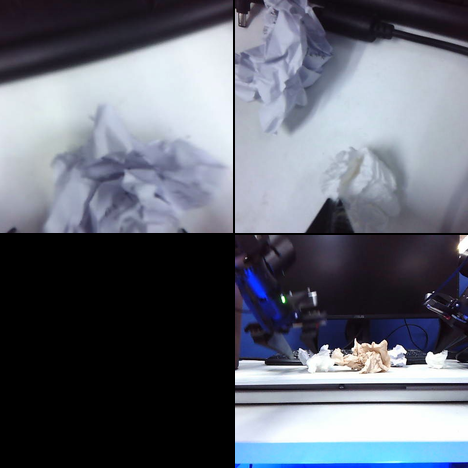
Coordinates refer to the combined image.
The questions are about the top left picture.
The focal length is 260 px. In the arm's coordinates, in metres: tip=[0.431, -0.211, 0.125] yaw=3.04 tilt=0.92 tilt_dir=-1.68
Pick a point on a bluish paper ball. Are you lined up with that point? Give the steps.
Bluish paper ball: pixel (130, 198)
Going straight down, the gripper lands at: (99, 232)
Gap right in the image ≈ 0.013 m
Gap up in the image ≈ 0.014 m
Image right, in the arm's axes = (cos(yaw), sin(yaw)) = (cos(3.04), sin(3.04)) = (-0.995, 0.101)
Image up, in the arm's axes = (-sin(yaw), cos(yaw)) = (-0.101, -0.995)
Move = gap right × image right + gap up × image up = 0.013 × (-0.995, 0.101) + 0.014 × (-0.101, -0.995) = (-0.014, -0.013) m
Goal = tip + move = (0.431, -0.211) + (-0.014, -0.013) = (0.417, -0.224) m
Length of the move = √((-0.014)² + (-0.013)²) = 0.019 m
Lined up (within 0.02 m)? 0.019 < 0.02, so yes
